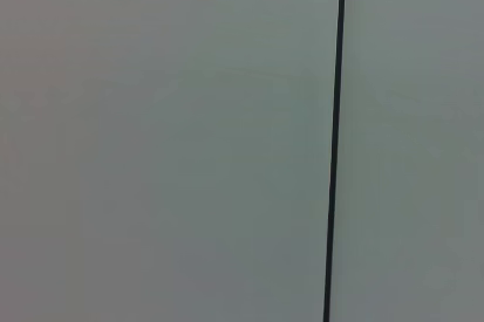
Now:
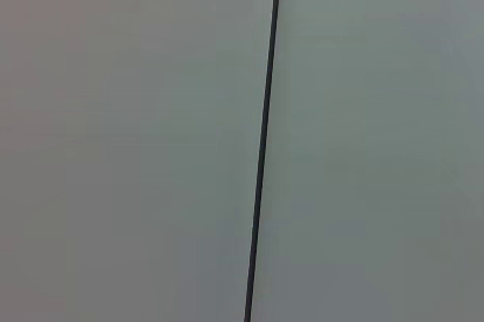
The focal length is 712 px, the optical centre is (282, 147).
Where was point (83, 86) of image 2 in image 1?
[148, 16]
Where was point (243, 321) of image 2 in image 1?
[324, 257]
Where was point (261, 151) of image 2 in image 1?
[337, 79]
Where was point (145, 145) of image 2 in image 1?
[215, 77]
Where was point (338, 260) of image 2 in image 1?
[422, 192]
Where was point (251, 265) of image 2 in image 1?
[330, 199]
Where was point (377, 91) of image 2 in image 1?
[462, 9]
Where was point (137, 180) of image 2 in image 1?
[209, 114]
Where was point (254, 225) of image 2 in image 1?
[332, 158]
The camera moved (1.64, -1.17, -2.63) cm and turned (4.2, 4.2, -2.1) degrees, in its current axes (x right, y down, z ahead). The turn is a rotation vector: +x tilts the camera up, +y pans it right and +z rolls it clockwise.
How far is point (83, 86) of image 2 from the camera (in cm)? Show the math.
Match in image 1: (148, 16)
Lens distortion: small
Without the rotation = (148, 16) rotated by (-4.2, -4.2, 2.1) degrees = (99, 62)
Disparity in y = 62 − 86 = -24 px
Pixels from centre = 62 − 147 = -85 px
Depth = (focal length × move down − pixels from centre × move ahead) / disparity = (712 × (-1.17) − (-85) × (-2.63)) / (-24) = (-833.04 − 223.55) / (-24) = -1056.59 / (-24) = 44.0 cm
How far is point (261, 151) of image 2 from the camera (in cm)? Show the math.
Match in image 1: (337, 79)
Lens distortion: small
Without the rotation = (337, 79) rotated by (-4.2, -4.2, 2.1) degrees = (286, 133)
Disparity in x = 286 − 261 = 25 px
Pixels from centre = 286 − 282 = 4 px
Depth = (focal length × move right − pixels from centre × move ahead) / disparity = (712 × 1.64 − 4 × (-2.63)) / 25 = (1167.68 − (-10.52)) / 25 = 1178.2 / 25 = 47.1 cm
